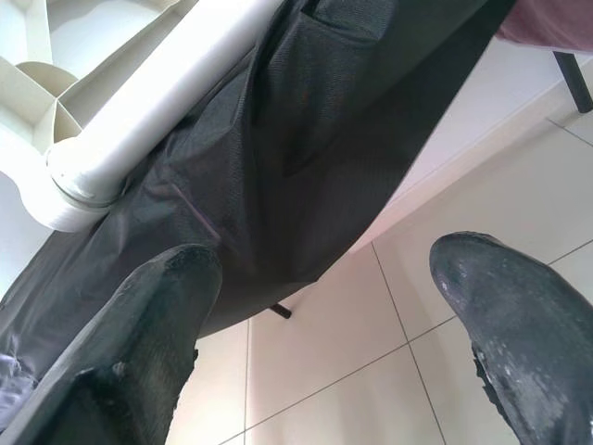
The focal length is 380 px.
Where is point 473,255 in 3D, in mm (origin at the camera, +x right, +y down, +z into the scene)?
(40, 8, 85)

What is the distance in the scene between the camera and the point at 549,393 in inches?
2.40

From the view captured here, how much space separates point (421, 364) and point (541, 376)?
84.9cm

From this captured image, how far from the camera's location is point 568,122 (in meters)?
0.888

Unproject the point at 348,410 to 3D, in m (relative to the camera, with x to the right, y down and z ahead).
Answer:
(0.117, 0.432, 0.842)

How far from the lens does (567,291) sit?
0.219 feet

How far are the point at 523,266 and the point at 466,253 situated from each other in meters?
0.015

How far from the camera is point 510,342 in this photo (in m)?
0.069

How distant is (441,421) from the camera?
75.7 cm

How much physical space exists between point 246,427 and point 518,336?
1007mm

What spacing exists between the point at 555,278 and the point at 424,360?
846 mm

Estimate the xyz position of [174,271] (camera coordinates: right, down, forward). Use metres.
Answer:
(-0.026, 0.011, 0.079)

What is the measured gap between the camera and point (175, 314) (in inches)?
2.87

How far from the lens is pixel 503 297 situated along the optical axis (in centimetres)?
7.3

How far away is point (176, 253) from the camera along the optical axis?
85mm

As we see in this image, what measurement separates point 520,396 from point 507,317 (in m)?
0.014

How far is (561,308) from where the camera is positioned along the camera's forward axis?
0.064 meters
